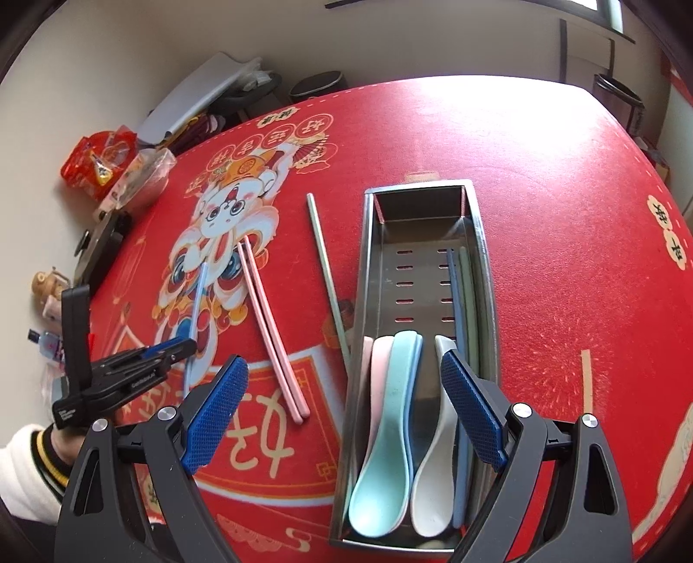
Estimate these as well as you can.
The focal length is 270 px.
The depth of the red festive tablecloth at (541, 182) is 21.8 centimeters.
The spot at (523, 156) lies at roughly 23.9 centimeters from the camera.
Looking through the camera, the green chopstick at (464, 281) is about 20.1 centimeters away.
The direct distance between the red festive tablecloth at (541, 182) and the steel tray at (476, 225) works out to 14.4 centimeters.
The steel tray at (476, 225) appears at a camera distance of 17.9 centimeters.
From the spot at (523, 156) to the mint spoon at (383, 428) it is 32.5 centimeters.
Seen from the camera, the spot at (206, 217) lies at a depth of 37.8 centimeters.
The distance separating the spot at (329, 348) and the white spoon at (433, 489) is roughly 13.9 centimeters.
